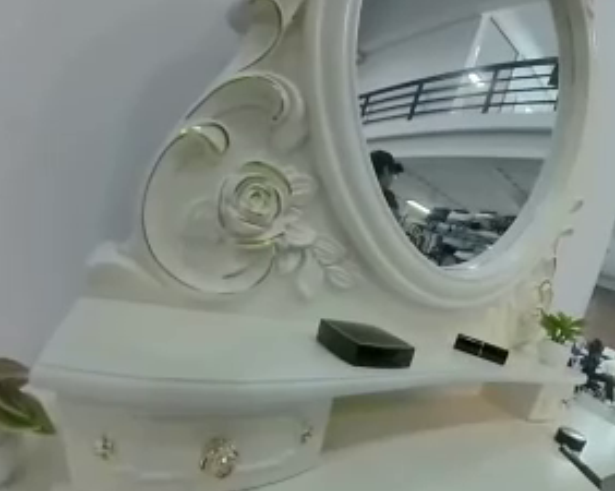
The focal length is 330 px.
The distance from the camera to the spot at pixel 574,278 is 56.9 cm.
Going straight from the spot at pixel 234,201 to the spot at pixel 297,125 covers 8.5 cm.
The spot at pixel 297,125 lies at roughly 29.7 cm from the camera.
Seen from the camera, the spot at pixel 284,396 lies at a depth of 18.1 cm.
Of the spot at pixel 413,51 and the spot at pixel 234,201, the one in front from the camera's view is the spot at pixel 234,201.
The distance between the lens and the spot at pixel 374,271 is 35.0 cm.
A straight line from the spot at pixel 413,51 to the spot at pixel 374,271 would be 574.8 cm long.
